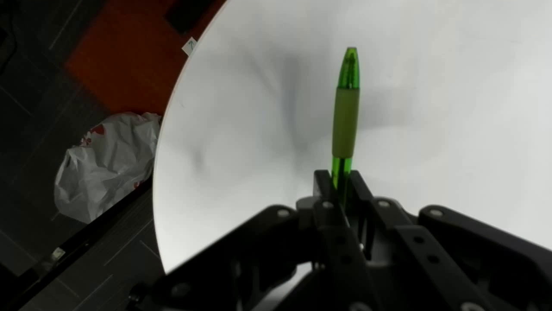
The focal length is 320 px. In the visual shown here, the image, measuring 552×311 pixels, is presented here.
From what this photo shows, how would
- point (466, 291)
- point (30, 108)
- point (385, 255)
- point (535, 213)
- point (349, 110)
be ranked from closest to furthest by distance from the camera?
point (466, 291) → point (385, 255) → point (349, 110) → point (535, 213) → point (30, 108)

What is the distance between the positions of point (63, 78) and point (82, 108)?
11.1cm

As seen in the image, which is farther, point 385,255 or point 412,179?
point 412,179

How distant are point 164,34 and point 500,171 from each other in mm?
981

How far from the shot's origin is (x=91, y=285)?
1.387 m

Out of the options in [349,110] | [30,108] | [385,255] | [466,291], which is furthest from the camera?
[30,108]

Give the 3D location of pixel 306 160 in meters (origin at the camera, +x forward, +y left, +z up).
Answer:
(0.274, -0.024, -0.004)

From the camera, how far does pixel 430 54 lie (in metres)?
0.235

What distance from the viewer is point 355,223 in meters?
0.140

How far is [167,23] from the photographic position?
0.967 m

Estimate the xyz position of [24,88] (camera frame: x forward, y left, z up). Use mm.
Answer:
(1119, 897, 241)

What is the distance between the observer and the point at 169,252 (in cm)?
32.3

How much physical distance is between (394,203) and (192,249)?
0.245 m

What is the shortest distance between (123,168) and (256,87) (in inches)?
31.80

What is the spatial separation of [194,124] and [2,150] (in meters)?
1.380

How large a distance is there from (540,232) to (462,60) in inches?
6.33

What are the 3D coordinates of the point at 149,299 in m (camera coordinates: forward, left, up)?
(0.078, 0.032, -0.035)

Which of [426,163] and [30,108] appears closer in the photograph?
[426,163]

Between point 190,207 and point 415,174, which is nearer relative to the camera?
point 415,174

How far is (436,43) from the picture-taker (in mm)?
232

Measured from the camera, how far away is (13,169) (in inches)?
49.17

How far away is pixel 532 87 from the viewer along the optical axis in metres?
0.233

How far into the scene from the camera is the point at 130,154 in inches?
37.27
